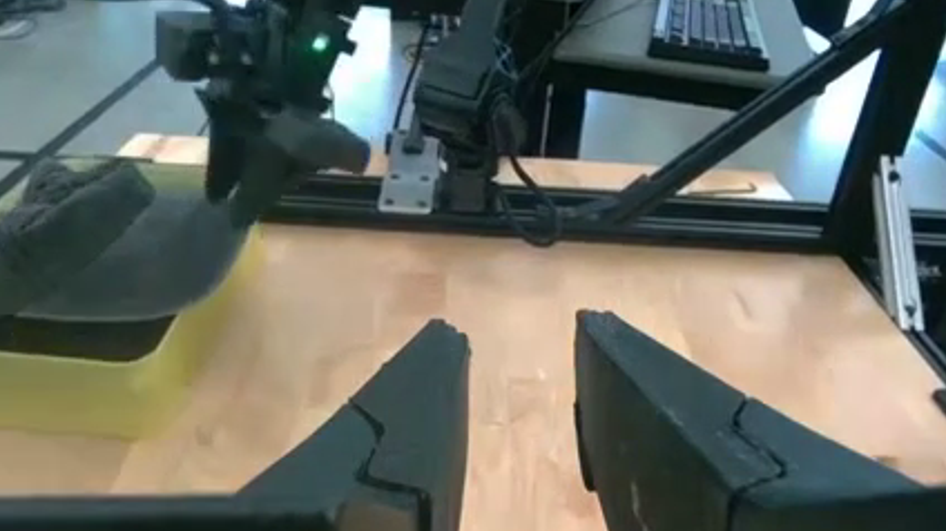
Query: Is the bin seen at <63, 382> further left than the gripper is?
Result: yep
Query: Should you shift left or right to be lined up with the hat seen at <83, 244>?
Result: left
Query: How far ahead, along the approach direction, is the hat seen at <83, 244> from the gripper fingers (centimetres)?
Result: 34.1
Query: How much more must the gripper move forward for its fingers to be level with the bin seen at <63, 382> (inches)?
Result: 10.5
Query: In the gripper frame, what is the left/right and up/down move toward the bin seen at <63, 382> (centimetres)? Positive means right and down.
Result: [-23.9, 18.8]
